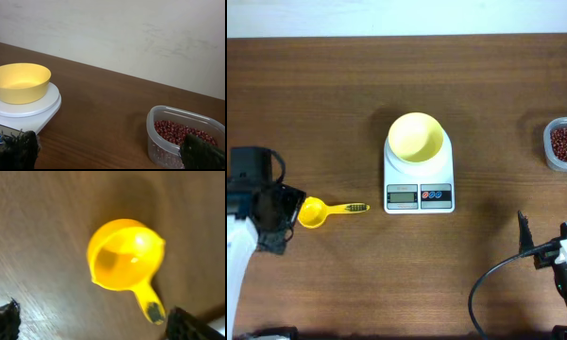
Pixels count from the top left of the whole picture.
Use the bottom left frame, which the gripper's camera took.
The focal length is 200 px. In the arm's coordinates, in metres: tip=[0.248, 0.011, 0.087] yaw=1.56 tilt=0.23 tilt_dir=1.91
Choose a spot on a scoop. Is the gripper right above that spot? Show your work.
Scoop: pixel (127, 254)
Spot straight below the gripper: (72, 241)
Error right in the image ≈ 0.054 m
Error up in the image ≈ -0.016 m
Image right, in the arm's axes = (cos(yaw), sin(yaw)) = (cos(1.56), sin(1.56)) = (0.011, 1.000)
Image up, in the arm's axes = (-sin(yaw), cos(yaw)) = (-1.000, 0.011)
Move = error right × image right + error up × image up = 0.054 × (0.011, 1.000) + (-0.016) × (-1.000, 0.011) = (0.017, 0.054) m
Target = tip + move = (0.248, 0.011) + (0.017, 0.054) = (0.265, 0.065) m
Length of the move = √(0.017² + 0.054²) = 0.057 m
Lined up (within 0.02 m)? 0.057 ≥ 0.02, so no
